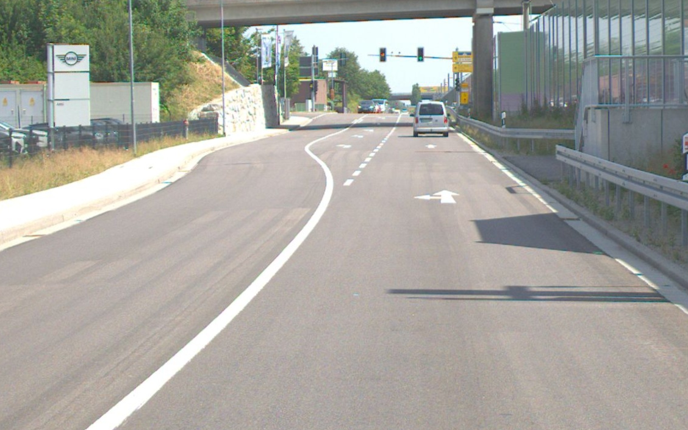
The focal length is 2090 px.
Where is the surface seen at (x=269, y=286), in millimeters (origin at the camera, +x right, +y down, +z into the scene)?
(-685, 650, 19216)

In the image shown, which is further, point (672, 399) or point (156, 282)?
point (156, 282)

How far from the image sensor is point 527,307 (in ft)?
57.3

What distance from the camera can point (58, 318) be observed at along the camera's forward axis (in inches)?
678

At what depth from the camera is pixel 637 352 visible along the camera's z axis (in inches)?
563

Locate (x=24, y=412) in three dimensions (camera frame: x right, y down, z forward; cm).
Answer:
(-174, 107, 1152)

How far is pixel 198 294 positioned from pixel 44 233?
1140 cm

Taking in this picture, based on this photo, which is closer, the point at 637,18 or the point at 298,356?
the point at 298,356

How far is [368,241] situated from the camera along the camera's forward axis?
85.3 ft

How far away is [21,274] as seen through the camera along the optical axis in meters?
21.8

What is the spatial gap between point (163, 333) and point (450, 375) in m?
3.27

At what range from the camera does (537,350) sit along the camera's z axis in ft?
47.2

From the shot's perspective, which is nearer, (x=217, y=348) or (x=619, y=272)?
(x=217, y=348)

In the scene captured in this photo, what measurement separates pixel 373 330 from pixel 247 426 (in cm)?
496

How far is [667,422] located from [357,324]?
5301 mm

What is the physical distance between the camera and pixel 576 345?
48.5 feet

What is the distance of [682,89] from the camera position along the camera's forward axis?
1551 inches

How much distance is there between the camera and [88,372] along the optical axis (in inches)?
525

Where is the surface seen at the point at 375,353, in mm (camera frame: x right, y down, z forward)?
(216, 936, 14250)

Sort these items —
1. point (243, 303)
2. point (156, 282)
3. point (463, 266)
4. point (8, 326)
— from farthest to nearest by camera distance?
point (463, 266) → point (156, 282) → point (243, 303) → point (8, 326)

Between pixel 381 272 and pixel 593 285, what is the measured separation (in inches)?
98.3

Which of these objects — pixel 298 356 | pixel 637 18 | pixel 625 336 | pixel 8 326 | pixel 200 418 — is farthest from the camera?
pixel 637 18

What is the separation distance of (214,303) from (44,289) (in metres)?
2.77
